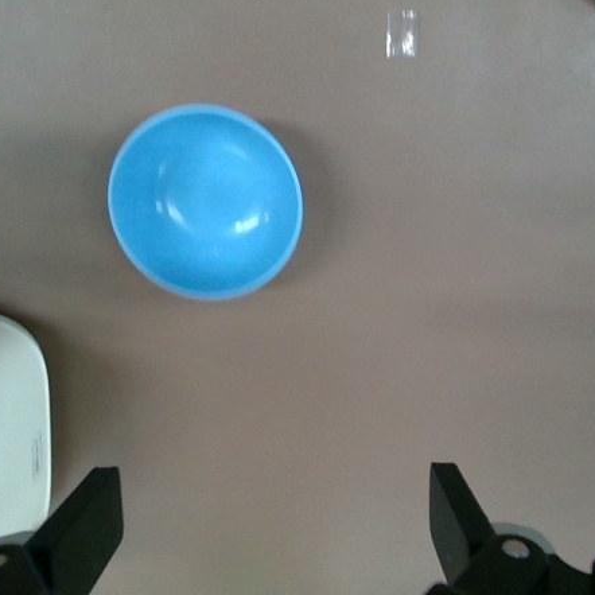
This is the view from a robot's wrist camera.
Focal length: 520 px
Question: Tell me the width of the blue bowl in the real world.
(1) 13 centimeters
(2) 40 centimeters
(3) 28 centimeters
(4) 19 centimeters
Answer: (1) 13 centimeters

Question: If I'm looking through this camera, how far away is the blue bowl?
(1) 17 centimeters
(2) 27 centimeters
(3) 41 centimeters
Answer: (3) 41 centimeters

